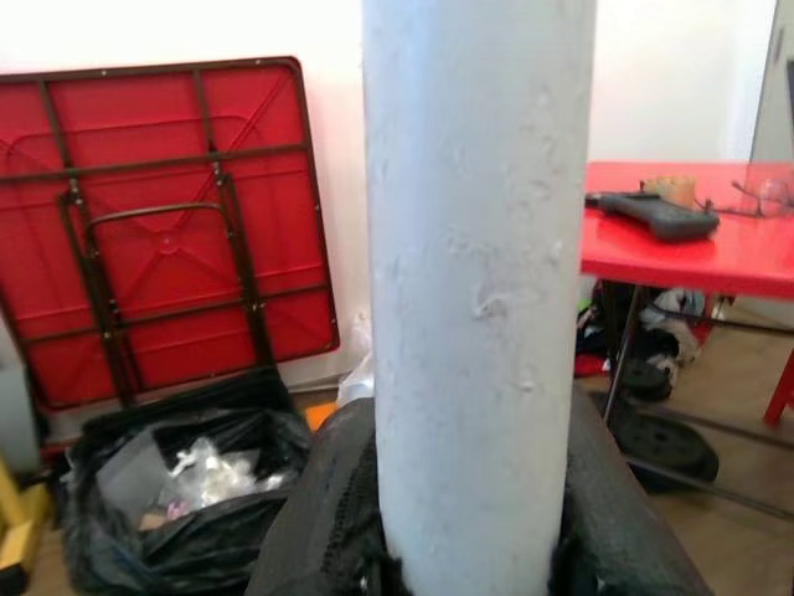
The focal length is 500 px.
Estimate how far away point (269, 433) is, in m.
1.146
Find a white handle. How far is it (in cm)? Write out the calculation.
Position in the image: (478, 284)
Edge pixels: (371, 298), (576, 298)
Span in the image = 576 − 371 = 205 px
Physical span ≈ 2.4 cm
Depth = focal length × physical span / span in the image = 500 × 2.4 / 205 = 5.9 cm
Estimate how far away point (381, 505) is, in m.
0.064
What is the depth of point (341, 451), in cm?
6.6
